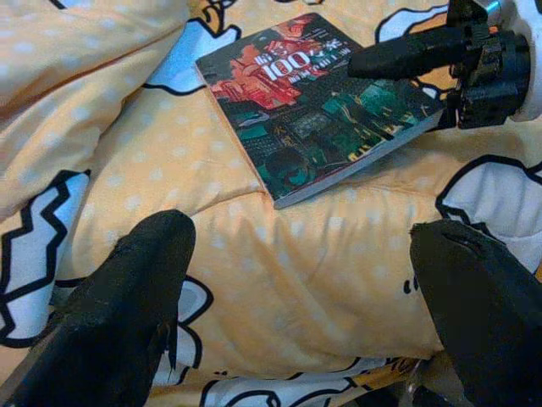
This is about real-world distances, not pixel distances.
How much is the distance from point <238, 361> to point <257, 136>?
7.6 in
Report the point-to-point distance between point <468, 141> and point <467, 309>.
9.9 in
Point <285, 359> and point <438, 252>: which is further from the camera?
Point <285, 359>
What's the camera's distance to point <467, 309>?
3.0 in
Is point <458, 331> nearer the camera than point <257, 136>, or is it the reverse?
Point <458, 331>
